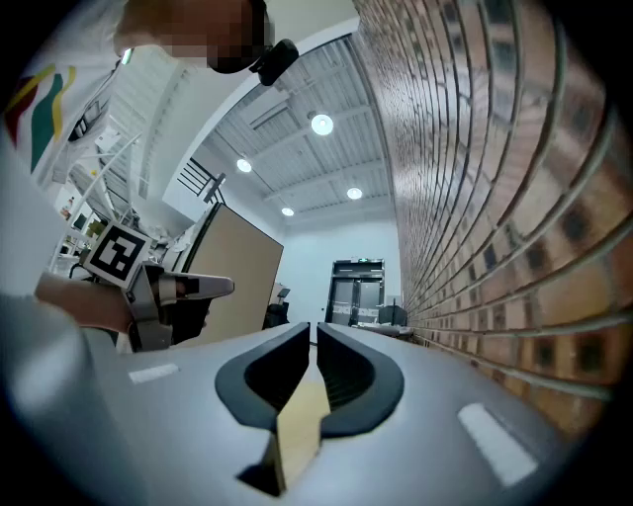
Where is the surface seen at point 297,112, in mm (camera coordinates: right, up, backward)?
(-508, 3839, -3240)

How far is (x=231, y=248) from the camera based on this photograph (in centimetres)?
124.1

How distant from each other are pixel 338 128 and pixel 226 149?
13.311 feet

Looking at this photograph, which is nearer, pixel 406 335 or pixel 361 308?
pixel 406 335

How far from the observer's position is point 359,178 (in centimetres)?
504.6

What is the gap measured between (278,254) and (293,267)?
4.735 meters

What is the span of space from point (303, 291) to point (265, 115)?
19.946 ft

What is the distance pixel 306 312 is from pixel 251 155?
6.152 metres

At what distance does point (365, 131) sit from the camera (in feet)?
11.589

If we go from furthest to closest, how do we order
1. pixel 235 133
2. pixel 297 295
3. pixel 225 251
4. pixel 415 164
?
pixel 297 295, pixel 235 133, pixel 225 251, pixel 415 164

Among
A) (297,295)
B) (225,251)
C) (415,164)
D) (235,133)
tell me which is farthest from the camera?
(297,295)

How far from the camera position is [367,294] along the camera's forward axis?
4679mm

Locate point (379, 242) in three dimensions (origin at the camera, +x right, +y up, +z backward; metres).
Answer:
(2.301, 0.275, -5.128)

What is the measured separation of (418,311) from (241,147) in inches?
249.23

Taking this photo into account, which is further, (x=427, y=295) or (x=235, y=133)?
(x=235, y=133)

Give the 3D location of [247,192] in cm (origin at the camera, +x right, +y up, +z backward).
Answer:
(-277.8, 238.3, -558.0)

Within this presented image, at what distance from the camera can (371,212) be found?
5.745 metres

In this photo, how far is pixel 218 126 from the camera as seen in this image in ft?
11.596

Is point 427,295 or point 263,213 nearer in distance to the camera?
point 427,295

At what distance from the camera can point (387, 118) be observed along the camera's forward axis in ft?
4.778

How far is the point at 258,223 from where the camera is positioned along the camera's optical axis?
6040mm

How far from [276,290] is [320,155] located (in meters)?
4.536

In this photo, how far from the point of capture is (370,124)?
328.4cm
